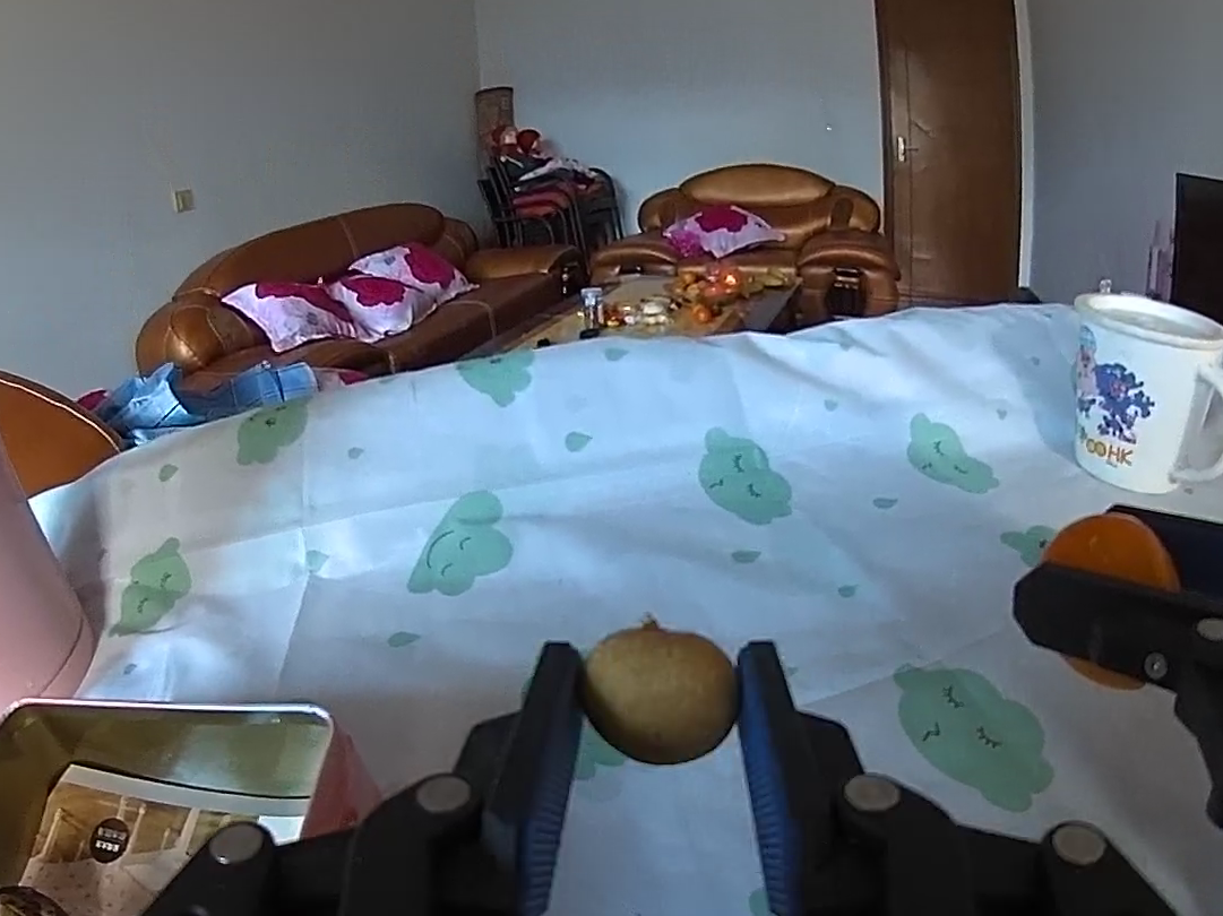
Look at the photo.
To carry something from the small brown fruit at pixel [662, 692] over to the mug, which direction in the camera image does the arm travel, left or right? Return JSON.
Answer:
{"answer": "right"}
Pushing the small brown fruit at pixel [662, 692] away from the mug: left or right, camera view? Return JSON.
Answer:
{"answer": "left"}
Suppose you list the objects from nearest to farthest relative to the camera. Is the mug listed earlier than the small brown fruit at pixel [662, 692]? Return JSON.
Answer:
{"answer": "no"}
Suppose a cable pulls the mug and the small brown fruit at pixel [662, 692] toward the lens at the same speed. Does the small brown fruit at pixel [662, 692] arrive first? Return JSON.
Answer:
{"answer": "yes"}
